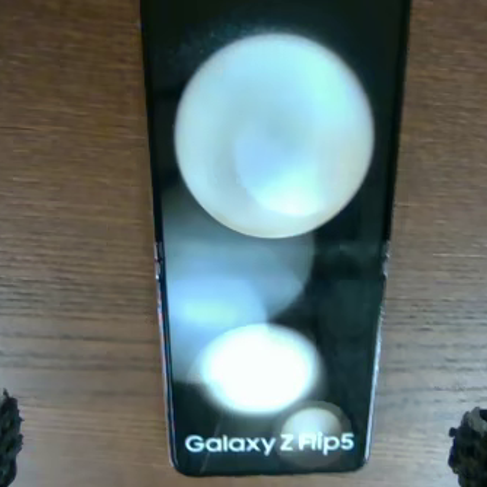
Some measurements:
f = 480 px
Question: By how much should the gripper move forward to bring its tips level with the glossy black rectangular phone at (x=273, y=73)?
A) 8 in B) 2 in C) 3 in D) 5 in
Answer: C)

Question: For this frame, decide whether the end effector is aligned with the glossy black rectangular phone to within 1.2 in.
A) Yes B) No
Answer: B)

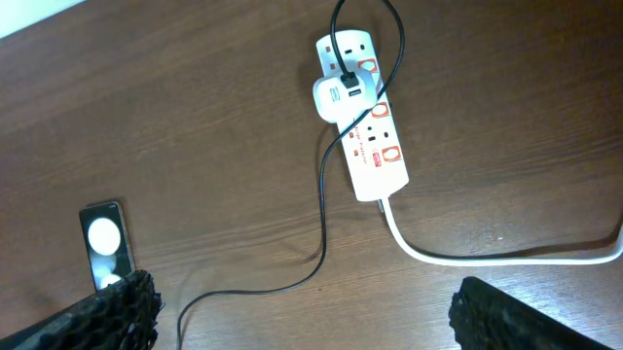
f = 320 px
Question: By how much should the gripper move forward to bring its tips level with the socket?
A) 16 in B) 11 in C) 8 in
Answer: B)

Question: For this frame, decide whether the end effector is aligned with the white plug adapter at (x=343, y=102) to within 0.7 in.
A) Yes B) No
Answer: B)

